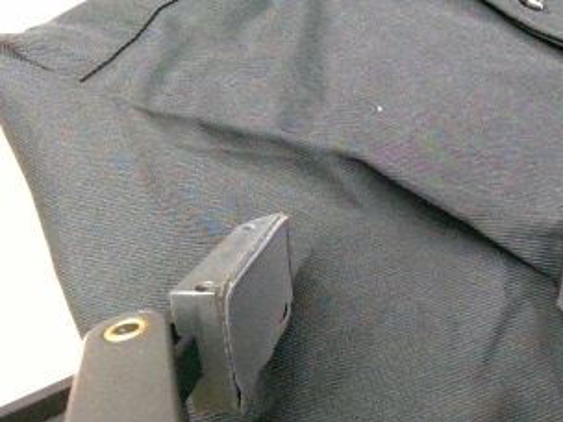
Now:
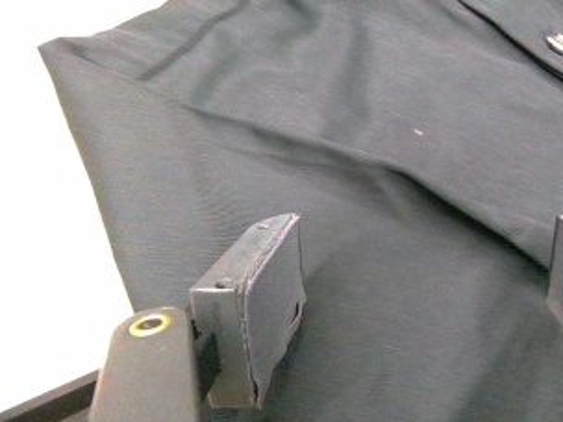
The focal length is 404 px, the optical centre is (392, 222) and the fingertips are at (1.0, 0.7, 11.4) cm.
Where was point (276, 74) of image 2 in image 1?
[229, 60]
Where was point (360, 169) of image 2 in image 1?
[316, 158]
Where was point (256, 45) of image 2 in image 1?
[206, 30]
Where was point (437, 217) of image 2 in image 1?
[398, 201]
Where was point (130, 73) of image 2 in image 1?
[73, 72]
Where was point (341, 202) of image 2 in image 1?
[300, 194]
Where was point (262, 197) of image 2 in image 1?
[218, 195]
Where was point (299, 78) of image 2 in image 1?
[252, 62]
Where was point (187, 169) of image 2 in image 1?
[137, 171]
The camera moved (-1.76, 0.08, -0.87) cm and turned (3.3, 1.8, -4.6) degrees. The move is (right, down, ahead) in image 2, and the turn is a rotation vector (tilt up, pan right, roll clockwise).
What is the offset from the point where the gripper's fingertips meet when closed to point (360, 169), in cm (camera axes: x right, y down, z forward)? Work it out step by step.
Match in image 1: (316, 158)
Lens distortion: small
Corrected for the turn = (316, 158) rotated by (-3.3, -1.8, 4.6) degrees = (308, 175)
Disparity in x = 308 - 360 = -52 px
Pixels from centre = 308 - 392 = -84 px
Depth = (focal length * move right - pixels from centre * move ahead) / disparity = (404 * (-1.76) - (-84) * (-0.87)) / (-52) = (-711.04 - 73.08) / (-52) = -784.12 / (-52) = 15.1 cm
Right of the camera = (x - centre x) * depth / focal length = (360 - 392) * 15.1 / 404 = -1.2 cm
Down from the camera = (y - centre y) * depth / focal length = (169 - 222) * 15.1 / 404 = -2.0 cm
Offset = (right, down, depth) - fingertips = (-1.2, -2.0, 15.1) - (1.0, 0.7, 11.4) = (-2.2, -2.7, 3.7) cm
Between the fingers? no
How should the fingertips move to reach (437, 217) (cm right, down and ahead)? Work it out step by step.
Match in image 1: (398, 201)
Lens distortion: small
Corrected for the turn = (398, 201) rotated by (-3.3, -1.8, 4.6) degrees = (386, 224)
Disparity in x = 386 - 437 = -51 px
Pixels from centre = 386 - 392 = -6 px
Depth = (focal length * move right - pixels from centre * move ahead) / disparity = (404 * (-1.76) - (-6) * (-0.87)) / (-51) = (-711.04 - 5.22) / (-51) = -716.26 / (-51) = 14.0 cm
Right of the camera = (x - centre x) * depth / focal length = (437 - 392) * 14.0 / 404 = 1.6 cm
Down from the camera = (y - centre y) * depth / focal length = (217 - 222) * 14.0 / 404 = -0.2 cm
Offset = (right, down, depth) - fingertips = (1.6, -0.2, 14.0) - (1.0, 0.7, 11.4) = (0.6, -0.9, 2.6) cm
Between the fingers? no
